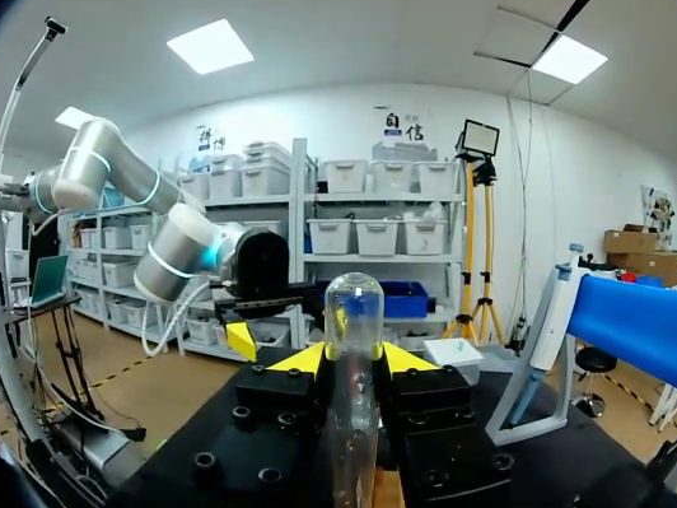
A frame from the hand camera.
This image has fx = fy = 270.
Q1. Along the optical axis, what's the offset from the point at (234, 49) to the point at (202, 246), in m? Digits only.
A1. -1.19

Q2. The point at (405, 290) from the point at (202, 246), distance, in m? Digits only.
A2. 1.84

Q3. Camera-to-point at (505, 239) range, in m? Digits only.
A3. 2.14

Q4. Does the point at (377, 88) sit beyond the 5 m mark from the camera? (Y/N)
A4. N

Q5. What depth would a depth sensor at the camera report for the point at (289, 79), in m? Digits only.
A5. 2.24

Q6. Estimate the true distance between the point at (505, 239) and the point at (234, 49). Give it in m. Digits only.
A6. 2.93

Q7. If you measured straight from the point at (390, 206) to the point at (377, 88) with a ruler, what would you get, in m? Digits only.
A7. 1.23

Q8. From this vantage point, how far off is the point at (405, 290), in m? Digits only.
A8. 2.06

